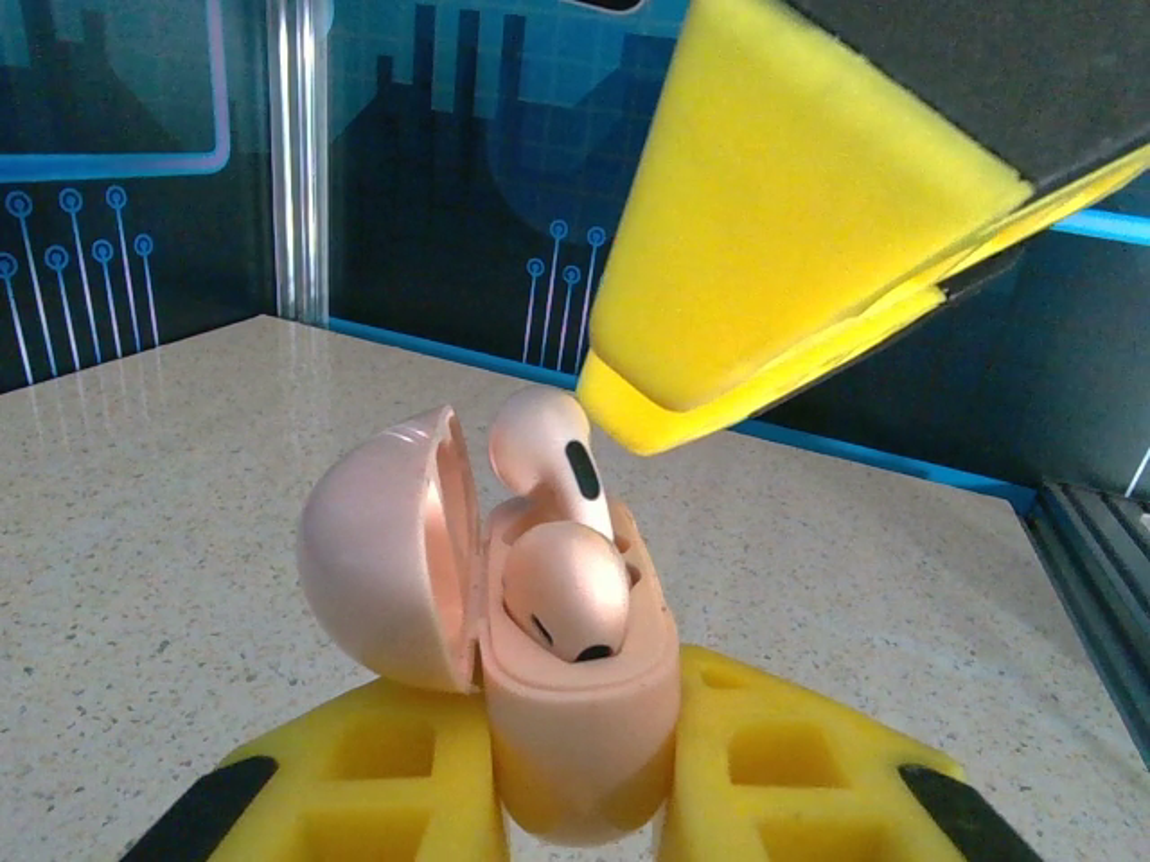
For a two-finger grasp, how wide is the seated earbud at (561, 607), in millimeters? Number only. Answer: 13
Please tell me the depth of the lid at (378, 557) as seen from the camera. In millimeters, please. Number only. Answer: 63
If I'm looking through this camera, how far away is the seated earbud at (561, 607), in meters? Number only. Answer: 0.07
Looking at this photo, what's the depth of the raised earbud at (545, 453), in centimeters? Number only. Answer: 9
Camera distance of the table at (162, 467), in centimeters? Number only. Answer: 43
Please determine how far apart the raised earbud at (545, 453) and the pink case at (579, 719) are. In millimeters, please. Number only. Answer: 36
